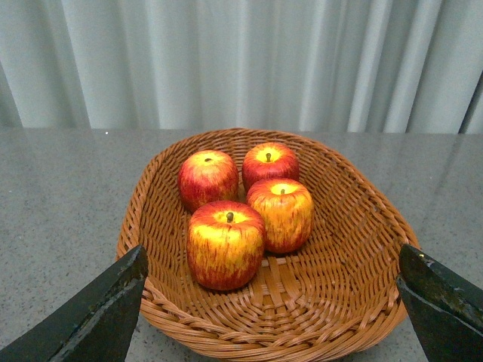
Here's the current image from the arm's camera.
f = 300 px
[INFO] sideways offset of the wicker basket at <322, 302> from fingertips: Right by 58mm
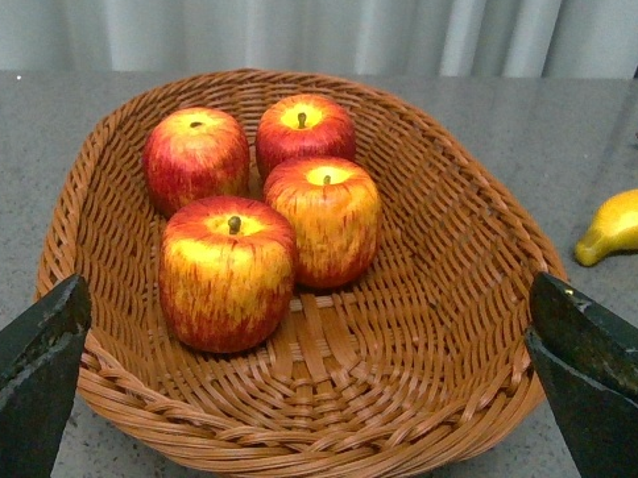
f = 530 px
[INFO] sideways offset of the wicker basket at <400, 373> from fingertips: Right by 60mm
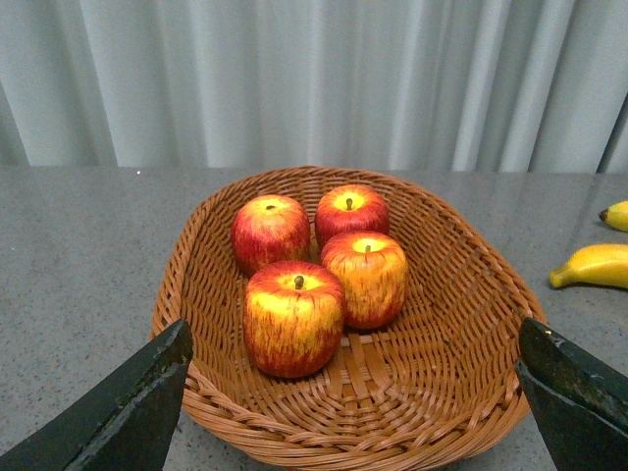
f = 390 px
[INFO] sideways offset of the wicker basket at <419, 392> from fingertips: Right by 58mm
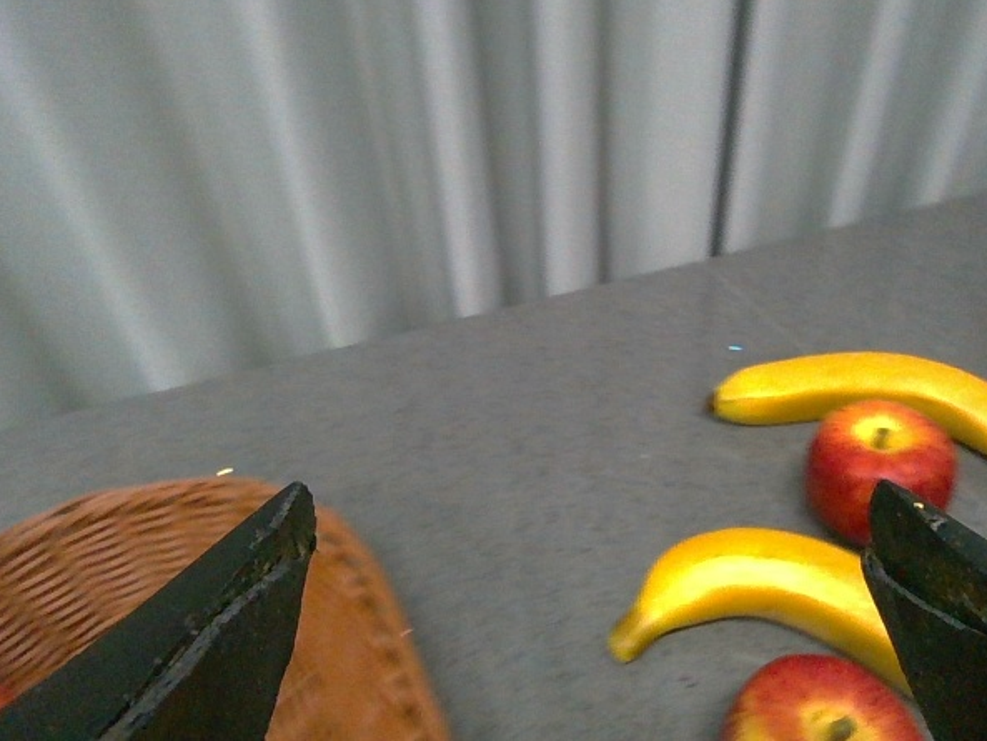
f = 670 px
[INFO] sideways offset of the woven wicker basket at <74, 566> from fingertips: Left by 223mm
